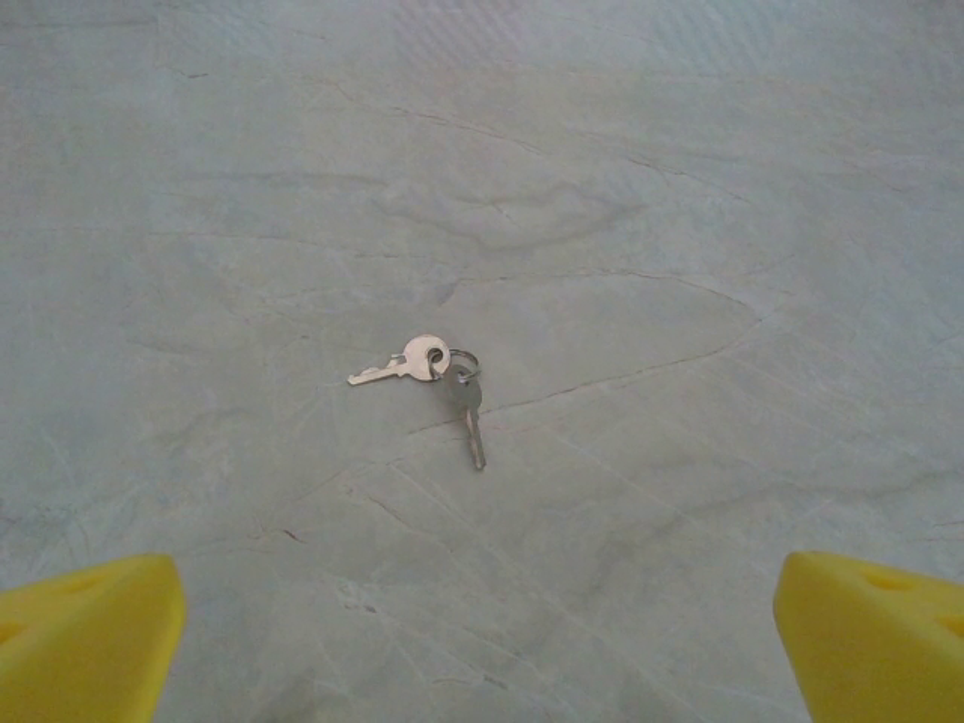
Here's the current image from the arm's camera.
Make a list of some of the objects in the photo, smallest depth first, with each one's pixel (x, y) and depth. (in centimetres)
- silver metal key: [461, 381], 17.3 cm
- silver metal key: [425, 357], 17.8 cm

